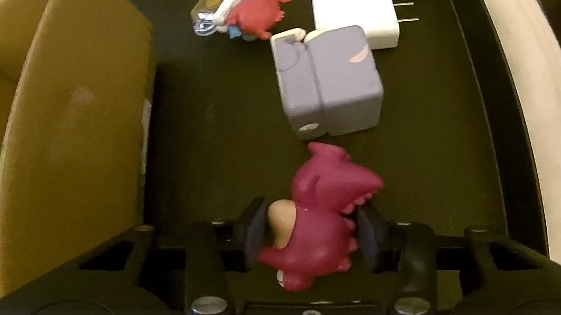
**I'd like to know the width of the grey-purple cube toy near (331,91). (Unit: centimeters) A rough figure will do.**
I'd say 4 centimeters.

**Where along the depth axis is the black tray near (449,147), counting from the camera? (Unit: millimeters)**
166 millimeters or so.

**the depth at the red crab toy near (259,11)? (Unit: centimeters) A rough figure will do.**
Approximately 18 centimeters.

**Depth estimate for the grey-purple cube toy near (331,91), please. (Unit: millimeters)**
142 millimeters, roughly.

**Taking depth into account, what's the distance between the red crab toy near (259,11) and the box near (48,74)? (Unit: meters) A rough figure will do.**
Looks like 0.12 meters.

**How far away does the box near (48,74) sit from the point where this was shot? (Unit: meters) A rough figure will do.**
The depth is 0.10 meters.

